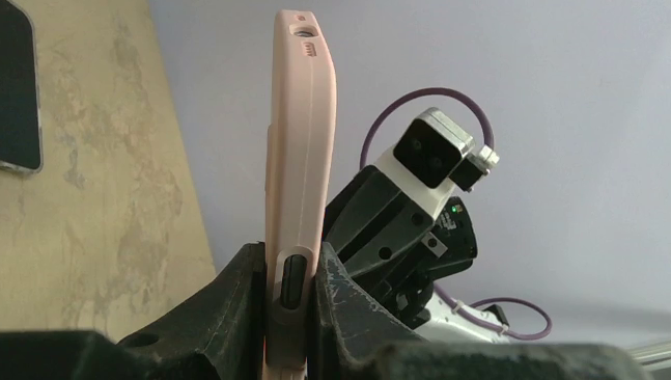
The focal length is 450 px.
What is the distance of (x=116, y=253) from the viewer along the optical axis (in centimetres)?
46.5

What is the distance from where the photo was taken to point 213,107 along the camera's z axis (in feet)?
2.59

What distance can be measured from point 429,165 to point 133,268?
366 mm

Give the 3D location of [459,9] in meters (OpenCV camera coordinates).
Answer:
(0.214, -0.312, 0.771)

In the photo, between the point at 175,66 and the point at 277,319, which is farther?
the point at 175,66

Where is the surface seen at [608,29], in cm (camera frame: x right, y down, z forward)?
(46.8, -27.6, 77.5)

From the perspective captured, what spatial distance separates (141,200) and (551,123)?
2.243ft

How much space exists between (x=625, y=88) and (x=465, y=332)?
0.57 meters

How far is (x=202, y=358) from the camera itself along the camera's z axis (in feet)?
0.18

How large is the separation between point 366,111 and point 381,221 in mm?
523

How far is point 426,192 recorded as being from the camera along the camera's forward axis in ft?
1.02

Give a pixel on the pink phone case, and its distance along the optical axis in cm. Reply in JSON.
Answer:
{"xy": [299, 152], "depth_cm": 9.2}

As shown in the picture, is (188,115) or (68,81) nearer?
(68,81)

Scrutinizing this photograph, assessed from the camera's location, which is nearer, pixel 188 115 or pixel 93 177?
pixel 93 177

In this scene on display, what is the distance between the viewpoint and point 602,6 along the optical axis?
77.0cm

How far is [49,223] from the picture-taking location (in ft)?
1.21

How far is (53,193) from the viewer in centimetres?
38.0

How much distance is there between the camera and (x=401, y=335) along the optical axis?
7.2 centimetres
